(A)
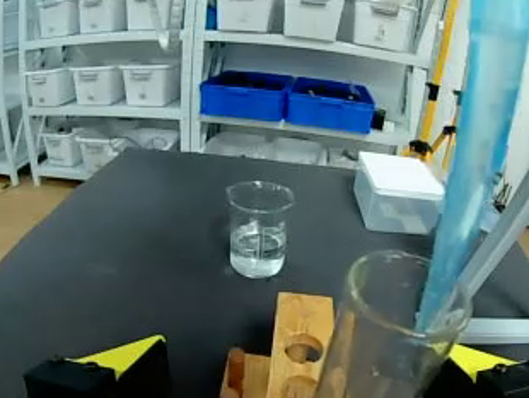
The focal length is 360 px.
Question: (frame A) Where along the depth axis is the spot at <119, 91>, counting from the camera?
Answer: 1.9 m.

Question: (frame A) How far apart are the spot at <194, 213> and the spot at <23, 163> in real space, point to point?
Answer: 2.4 m.

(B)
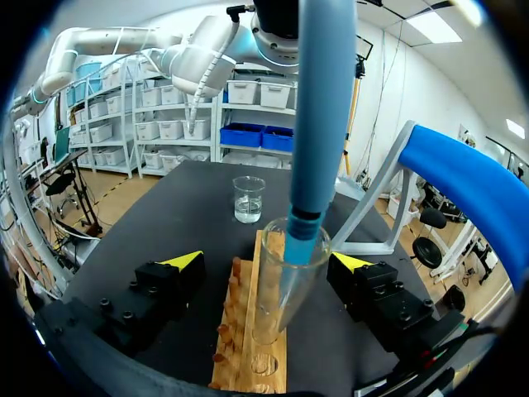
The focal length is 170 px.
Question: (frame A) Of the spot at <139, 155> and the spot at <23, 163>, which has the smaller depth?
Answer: The spot at <139, 155>.

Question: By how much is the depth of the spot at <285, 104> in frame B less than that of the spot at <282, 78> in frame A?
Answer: 0.7 m.

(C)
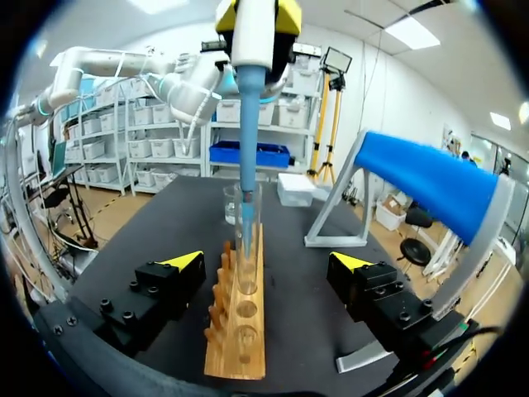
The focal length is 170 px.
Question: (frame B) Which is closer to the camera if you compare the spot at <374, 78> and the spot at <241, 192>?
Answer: The spot at <241, 192>.

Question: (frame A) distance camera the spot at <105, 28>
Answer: 1.7 m.

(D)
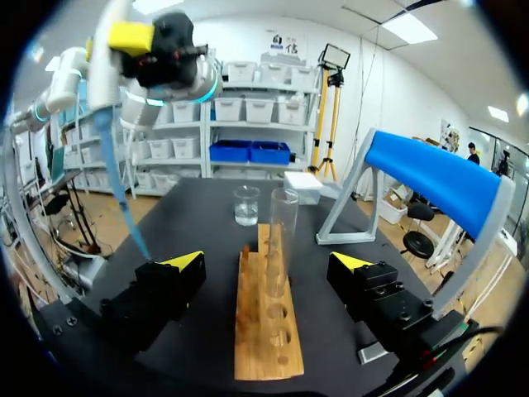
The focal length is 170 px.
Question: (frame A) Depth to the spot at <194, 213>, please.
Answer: 0.5 m.

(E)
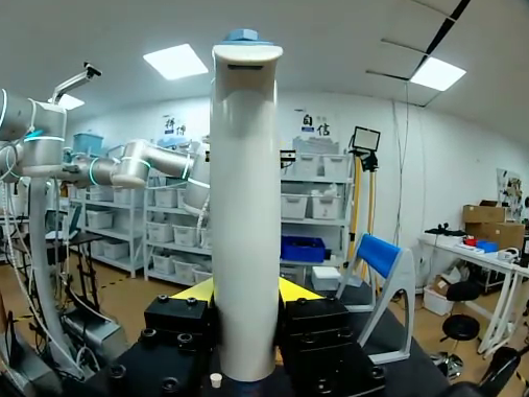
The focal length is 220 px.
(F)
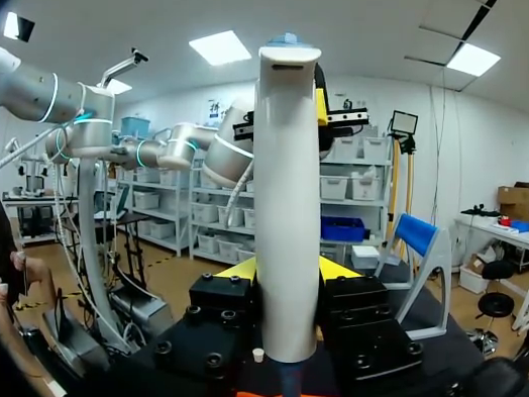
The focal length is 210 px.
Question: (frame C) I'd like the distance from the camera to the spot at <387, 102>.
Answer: 2.0 m.

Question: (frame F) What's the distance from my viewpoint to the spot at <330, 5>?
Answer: 1.2 m.

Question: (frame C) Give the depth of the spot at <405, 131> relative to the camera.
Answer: 2.2 m.

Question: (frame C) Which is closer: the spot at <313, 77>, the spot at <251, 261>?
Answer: The spot at <251, 261>.

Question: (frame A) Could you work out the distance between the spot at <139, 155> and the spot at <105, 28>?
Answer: 1.5 m.

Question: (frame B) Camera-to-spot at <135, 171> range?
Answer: 2.1 m.

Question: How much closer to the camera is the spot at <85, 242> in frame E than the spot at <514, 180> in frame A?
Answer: 1.0 m.

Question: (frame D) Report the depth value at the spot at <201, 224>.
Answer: 0.4 m.

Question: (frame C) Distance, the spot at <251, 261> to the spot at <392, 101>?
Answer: 3.2 m.

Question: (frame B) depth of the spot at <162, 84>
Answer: 1.7 m.

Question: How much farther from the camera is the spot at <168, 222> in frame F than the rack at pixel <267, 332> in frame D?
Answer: 3.0 m.

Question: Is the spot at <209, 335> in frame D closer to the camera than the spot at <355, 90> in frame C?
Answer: Yes.

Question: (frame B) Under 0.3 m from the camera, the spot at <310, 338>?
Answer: Yes.

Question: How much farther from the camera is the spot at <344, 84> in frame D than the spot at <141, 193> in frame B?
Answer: 0.3 m.

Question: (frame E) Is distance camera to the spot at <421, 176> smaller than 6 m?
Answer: Yes.

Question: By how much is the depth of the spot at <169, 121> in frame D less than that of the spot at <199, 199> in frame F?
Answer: 1.5 m.

